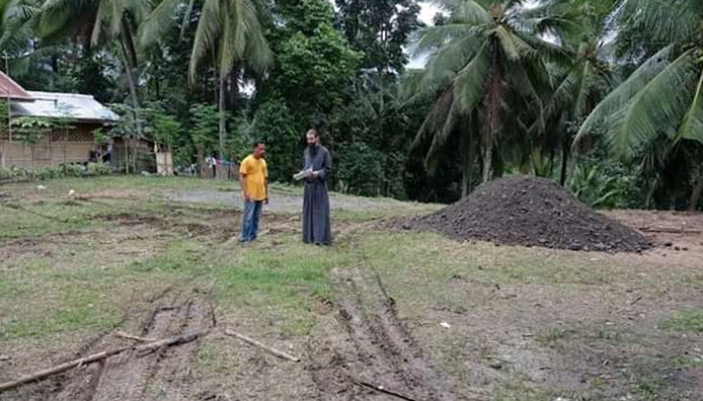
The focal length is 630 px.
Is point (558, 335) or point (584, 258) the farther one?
point (584, 258)

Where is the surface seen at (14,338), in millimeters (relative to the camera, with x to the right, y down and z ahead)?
(-2475, 1016, 4615)

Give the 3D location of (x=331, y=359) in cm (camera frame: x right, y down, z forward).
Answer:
(-14, 111, 439)

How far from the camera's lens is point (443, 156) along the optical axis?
87.9 feet

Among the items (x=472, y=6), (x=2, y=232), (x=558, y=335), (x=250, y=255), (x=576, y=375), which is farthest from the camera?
(x=472, y=6)

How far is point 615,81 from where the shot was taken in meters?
20.5

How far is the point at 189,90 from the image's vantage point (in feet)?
81.7

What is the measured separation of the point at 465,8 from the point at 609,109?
8.08 meters

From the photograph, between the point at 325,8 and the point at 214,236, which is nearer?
the point at 214,236

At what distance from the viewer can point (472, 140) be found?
938 inches

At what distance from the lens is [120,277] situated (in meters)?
6.61

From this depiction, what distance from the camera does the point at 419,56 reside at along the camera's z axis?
20.4 meters

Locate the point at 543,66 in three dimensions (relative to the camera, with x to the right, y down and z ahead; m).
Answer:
(6.38, -4.46, 21.00)

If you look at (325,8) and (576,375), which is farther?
(325,8)

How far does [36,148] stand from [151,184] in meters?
6.23

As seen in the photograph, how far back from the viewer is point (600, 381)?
4103 millimetres

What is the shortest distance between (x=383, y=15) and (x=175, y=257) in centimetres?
1952

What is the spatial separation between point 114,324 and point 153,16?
1690 centimetres

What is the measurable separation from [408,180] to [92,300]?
2377 centimetres

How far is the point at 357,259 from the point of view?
8.10m

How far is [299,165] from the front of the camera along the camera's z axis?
2401 cm

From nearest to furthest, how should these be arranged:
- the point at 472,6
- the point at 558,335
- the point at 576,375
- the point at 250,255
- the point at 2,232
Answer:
the point at 576,375 → the point at 558,335 → the point at 250,255 → the point at 2,232 → the point at 472,6

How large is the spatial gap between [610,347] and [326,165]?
4705mm
